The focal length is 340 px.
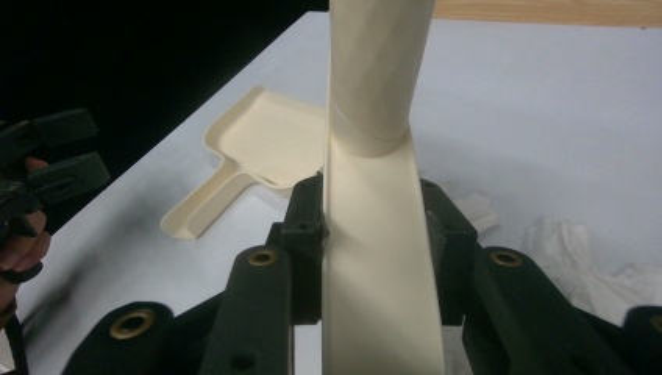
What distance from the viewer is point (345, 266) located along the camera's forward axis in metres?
0.080

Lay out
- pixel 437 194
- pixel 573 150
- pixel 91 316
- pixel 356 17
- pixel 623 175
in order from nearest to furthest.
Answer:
pixel 356 17 → pixel 437 194 → pixel 623 175 → pixel 573 150 → pixel 91 316

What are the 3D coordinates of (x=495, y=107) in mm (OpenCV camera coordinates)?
(128, -62, 263)

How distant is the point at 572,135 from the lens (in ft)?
0.735

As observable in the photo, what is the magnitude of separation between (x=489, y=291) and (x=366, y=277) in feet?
0.086

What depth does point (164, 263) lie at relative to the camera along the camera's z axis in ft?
0.975

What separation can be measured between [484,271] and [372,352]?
1.11 inches

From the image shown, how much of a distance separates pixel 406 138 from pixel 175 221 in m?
0.255

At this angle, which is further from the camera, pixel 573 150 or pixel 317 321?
pixel 573 150

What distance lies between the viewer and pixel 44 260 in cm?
38.0

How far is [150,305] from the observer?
0.203 ft

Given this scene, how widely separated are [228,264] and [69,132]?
192mm

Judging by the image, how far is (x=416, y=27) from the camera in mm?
72

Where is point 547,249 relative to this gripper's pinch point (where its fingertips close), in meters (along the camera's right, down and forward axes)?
(0.110, 0.028, 0.073)

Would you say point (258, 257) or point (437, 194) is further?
point (437, 194)

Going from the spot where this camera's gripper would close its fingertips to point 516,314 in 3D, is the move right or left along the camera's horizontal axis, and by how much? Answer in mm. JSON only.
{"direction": "right", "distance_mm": 22}

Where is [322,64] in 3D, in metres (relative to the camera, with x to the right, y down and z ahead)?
(-0.010, -0.144, 0.401)

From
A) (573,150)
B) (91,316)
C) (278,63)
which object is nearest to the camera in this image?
(573,150)

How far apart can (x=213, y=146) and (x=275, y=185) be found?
0.123m

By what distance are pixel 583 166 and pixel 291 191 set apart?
7.83 inches

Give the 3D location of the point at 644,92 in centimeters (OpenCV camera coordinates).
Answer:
(20.7, -6.2, 22.3)

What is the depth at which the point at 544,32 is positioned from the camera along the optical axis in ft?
0.960

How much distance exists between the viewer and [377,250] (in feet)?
0.270

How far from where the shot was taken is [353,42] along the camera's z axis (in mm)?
75

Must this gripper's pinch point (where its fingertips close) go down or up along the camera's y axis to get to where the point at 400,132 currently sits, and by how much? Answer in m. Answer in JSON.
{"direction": "up", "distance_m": 0.022}

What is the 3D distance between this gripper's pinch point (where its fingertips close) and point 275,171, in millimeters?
210

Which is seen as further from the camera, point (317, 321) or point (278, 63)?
point (278, 63)
